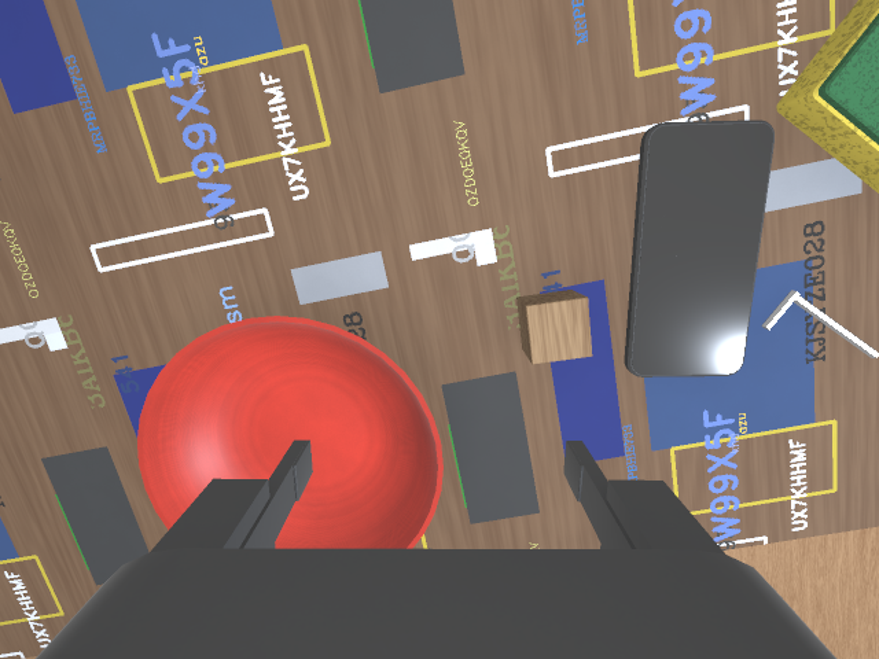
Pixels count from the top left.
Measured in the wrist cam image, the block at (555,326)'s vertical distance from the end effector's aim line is 2.2 cm up.
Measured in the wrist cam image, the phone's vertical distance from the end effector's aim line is 6.2 cm up.
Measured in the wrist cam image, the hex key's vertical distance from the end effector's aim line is 2.0 cm up.
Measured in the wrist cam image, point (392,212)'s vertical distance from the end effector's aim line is 8.1 cm up.
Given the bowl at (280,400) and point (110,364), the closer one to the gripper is the bowl.
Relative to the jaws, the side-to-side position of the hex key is 22.5 cm right.
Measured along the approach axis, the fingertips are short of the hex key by 11.8 cm.
